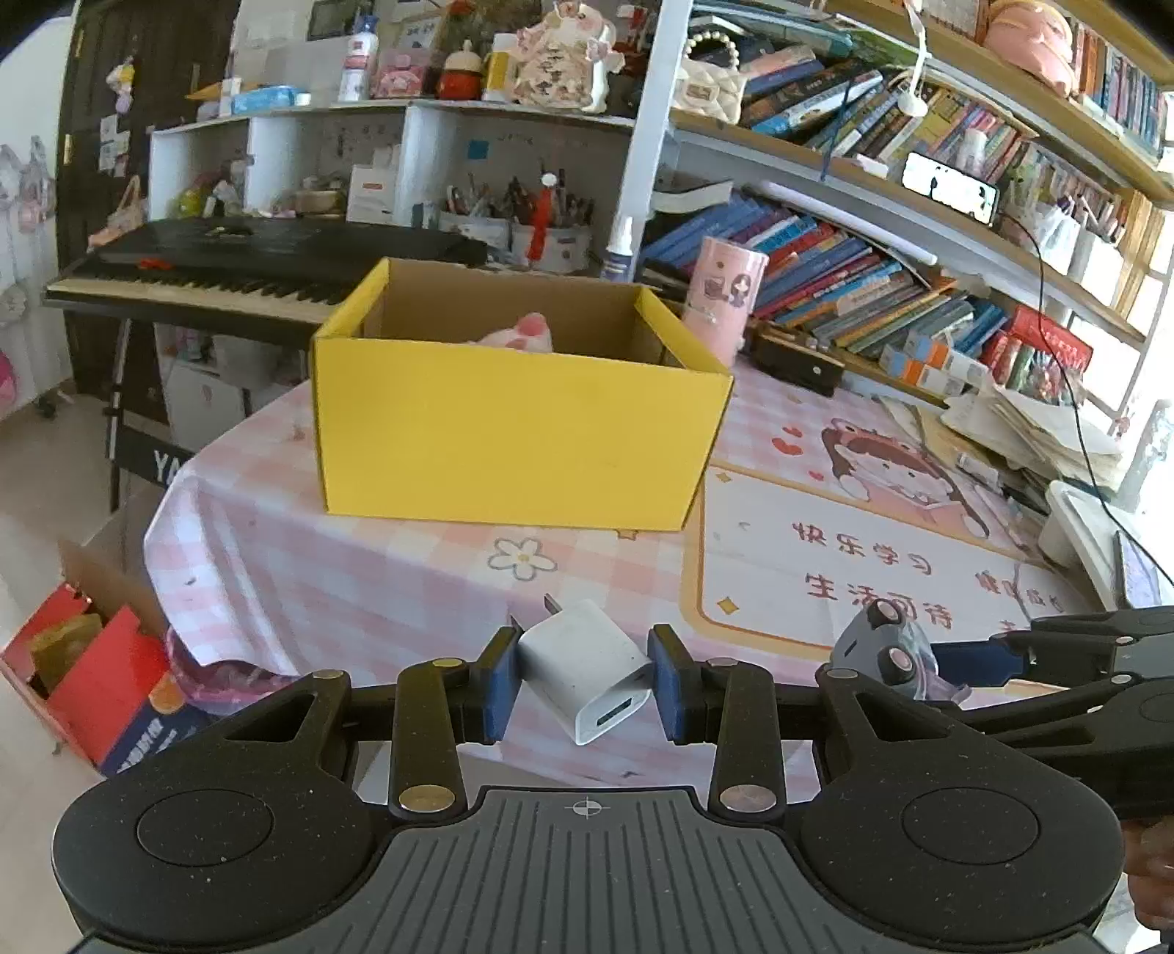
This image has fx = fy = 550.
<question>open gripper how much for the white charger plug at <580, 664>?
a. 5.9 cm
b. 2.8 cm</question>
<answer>b.</answer>
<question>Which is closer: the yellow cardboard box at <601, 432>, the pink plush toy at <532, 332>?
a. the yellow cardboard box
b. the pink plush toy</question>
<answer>a.</answer>
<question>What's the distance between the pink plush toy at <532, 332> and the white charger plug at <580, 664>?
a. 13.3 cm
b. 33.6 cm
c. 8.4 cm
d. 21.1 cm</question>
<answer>b.</answer>
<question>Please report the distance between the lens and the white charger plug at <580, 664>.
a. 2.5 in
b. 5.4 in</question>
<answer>b.</answer>
